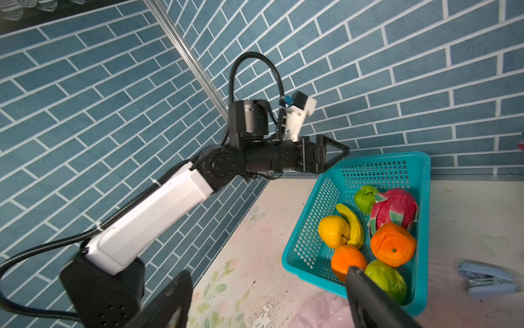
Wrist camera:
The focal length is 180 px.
If I crop the image to keep only what lies left of the gripper, will the banana still be in the crop?
no

If a tag for the gripper must sit beside it facing away from the dragon fruit located at <395, 207>, should it go on the gripper's right or left side?
left

If a hook dragged the green fruit located at <383, 274> horizontally until it lined up with the picture's centre, would it move left or right?
left

